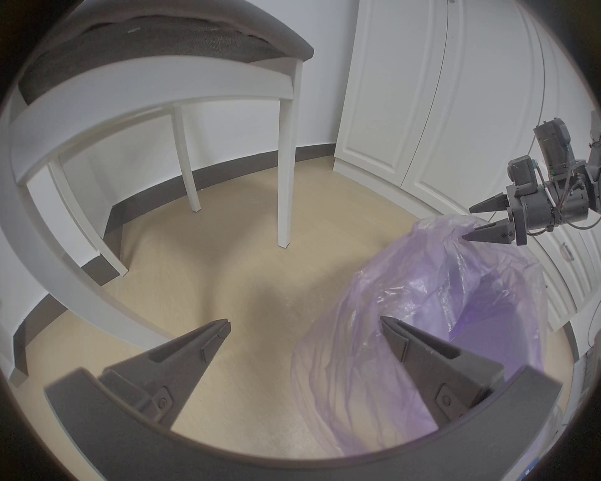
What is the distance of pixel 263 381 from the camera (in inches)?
8.98

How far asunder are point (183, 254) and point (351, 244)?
0.50m

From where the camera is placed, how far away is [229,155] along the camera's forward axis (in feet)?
2.11

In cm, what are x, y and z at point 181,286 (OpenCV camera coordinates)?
(-28.7, 10.7, 33.4)

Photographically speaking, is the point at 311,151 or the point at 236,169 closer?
the point at 236,169

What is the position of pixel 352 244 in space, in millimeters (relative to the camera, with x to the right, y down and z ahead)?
(164, 7, 490)

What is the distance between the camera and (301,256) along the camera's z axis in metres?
0.44

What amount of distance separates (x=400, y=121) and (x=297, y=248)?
25.85 inches

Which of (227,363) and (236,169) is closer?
(227,363)

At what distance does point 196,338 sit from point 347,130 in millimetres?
916

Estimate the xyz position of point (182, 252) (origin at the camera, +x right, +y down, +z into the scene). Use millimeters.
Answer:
(-335, 30, 401)

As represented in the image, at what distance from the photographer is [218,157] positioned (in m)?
0.61

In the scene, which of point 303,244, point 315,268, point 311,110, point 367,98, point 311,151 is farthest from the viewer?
point 311,151

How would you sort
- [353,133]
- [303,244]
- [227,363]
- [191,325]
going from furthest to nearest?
[353,133] → [303,244] → [191,325] → [227,363]

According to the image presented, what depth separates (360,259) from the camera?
45.1cm

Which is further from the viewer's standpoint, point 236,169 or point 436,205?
point 236,169

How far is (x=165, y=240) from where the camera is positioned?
0.42 meters

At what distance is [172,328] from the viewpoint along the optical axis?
0.26m

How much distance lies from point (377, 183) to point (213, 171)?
2.528ft

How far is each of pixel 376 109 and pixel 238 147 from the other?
63.9cm

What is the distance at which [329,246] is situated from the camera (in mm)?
474

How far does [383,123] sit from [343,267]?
639mm

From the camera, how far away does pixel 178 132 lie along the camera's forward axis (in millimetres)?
334
